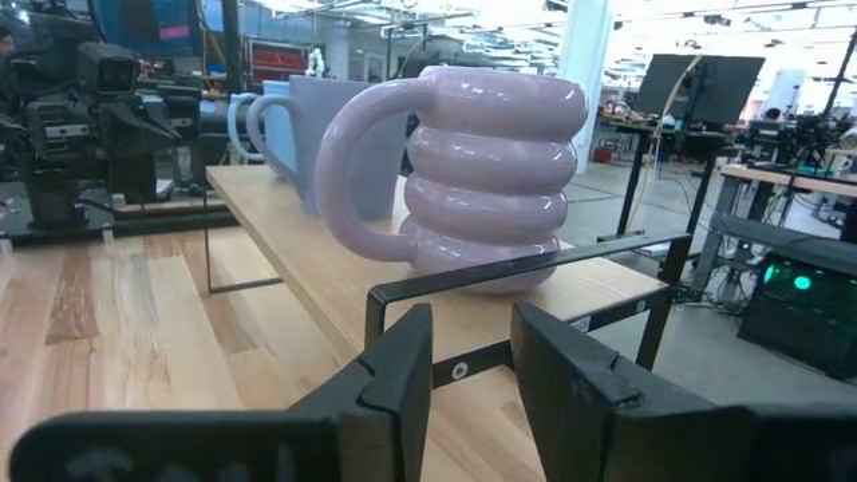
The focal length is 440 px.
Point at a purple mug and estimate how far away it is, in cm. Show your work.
Position in the image: (492, 154)
Edge pixels: (318, 154), (567, 184)
Span in the image = sqrt((567 - 318)**2 + (184 - 154)**2) = 251 px
Actual span ~ 11.7 cm
Depth = focal length * actual span / span in the image = 440 * 11.7 / 251 = 20.5 cm
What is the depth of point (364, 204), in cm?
32.9
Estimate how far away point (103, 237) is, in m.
0.62
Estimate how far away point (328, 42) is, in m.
4.57
